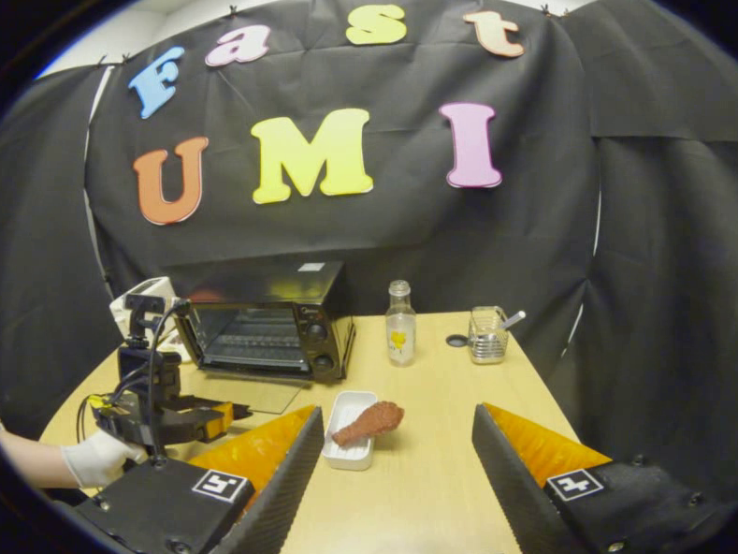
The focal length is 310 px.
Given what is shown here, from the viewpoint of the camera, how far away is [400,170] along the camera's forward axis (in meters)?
0.789

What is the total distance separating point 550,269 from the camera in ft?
2.773

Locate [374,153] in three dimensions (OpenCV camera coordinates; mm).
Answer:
(10, -401, 782)

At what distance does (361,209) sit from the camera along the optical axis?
82.8 cm

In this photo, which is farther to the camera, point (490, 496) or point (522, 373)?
point (522, 373)

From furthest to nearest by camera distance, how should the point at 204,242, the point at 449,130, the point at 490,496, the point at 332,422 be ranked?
the point at 204,242 → the point at 449,130 → the point at 332,422 → the point at 490,496

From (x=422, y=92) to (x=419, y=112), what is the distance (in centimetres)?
8.5

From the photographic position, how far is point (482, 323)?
1.952 ft

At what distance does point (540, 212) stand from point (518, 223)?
86mm

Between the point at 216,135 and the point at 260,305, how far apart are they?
0.688 meters

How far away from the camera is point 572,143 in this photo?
2.304 feet

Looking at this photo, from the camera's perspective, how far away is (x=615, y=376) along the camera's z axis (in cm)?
68.1

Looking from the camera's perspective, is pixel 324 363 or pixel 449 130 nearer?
pixel 324 363

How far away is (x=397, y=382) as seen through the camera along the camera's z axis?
0.545 m

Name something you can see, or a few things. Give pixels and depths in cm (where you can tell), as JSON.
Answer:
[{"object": "tray", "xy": [349, 443], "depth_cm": 37.2}, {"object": "oven", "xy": [274, 326]}]

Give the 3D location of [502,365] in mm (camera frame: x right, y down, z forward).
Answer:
(280, 209, 554)

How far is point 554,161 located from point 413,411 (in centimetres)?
88.6

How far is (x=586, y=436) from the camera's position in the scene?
2.488ft
